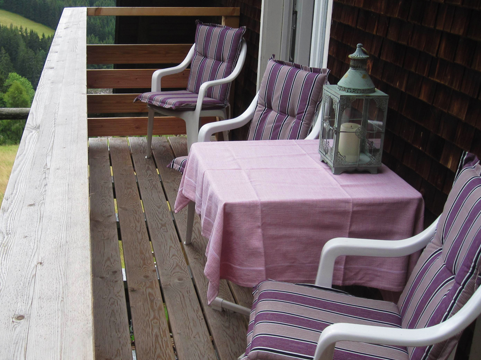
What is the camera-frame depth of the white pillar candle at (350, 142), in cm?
211.1
